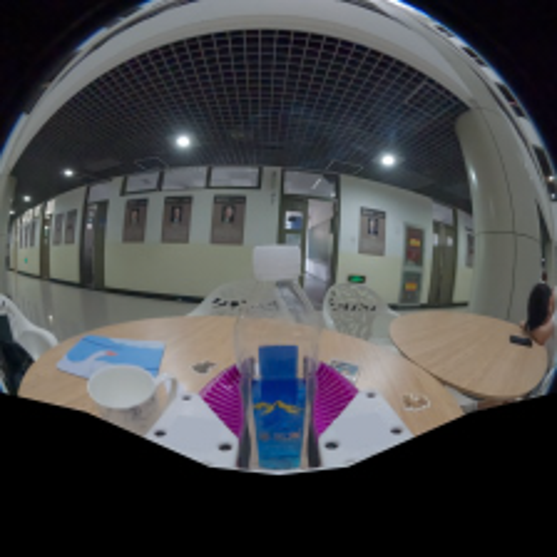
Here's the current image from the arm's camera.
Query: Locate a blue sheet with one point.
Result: column 113, row 356
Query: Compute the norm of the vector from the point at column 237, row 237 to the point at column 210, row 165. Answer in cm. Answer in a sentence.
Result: The point at column 210, row 165 lies at a distance from the point at column 237, row 237 of about 143cm.
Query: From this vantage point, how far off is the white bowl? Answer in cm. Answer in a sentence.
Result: The distance between the lens and the white bowl is 16cm.
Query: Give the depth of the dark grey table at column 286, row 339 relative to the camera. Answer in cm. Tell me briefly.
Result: There isn't a dark grey table in this view.
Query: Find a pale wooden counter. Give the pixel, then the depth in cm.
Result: column 423, row 349, 52cm
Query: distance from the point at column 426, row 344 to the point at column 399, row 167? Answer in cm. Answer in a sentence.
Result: The vector from the point at column 426, row 344 to the point at column 399, row 167 has a length of 341cm.
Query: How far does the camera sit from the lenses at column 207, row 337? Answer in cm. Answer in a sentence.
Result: I'd need a view that shows the lenses, and this one doesn't.
